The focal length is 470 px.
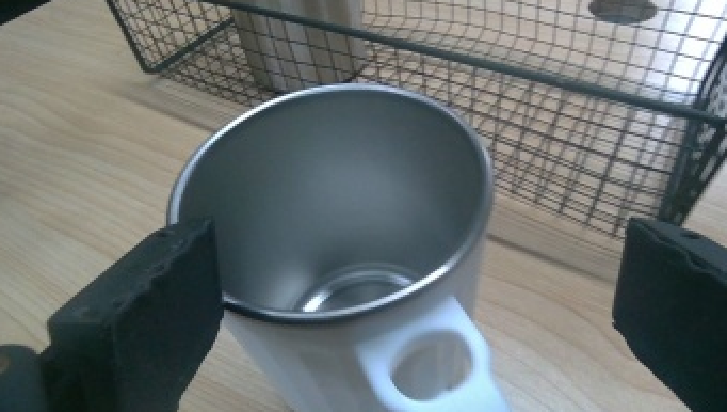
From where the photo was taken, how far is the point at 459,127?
134 mm

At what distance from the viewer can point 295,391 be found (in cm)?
13.3

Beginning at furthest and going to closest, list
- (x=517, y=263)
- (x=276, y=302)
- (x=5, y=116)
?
(x=5, y=116)
(x=517, y=263)
(x=276, y=302)

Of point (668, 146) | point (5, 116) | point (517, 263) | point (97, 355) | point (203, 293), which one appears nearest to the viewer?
point (97, 355)

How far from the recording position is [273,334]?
0.338 ft

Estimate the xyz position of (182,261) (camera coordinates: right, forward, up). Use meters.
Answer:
(-0.029, 0.076, -0.009)

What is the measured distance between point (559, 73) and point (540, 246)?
0.154m

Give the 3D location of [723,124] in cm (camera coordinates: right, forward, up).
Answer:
(12.0, 15.0, 2.7)

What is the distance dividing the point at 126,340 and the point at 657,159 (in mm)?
276

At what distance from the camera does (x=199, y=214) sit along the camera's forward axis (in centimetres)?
13.6

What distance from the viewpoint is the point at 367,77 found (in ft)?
1.103

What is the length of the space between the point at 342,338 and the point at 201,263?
36mm

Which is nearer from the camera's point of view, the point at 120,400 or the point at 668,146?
the point at 120,400

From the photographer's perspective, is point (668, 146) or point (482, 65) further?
point (668, 146)

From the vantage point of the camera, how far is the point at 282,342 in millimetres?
105

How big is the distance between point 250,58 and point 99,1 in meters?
0.297

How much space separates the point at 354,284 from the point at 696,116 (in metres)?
0.142

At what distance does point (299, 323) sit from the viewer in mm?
99

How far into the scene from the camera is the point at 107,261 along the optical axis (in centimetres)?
25.2

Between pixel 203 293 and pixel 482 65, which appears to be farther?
pixel 482 65

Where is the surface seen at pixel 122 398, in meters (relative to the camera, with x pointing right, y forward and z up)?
(-0.032, 0.061, -0.025)

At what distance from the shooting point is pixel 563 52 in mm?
333
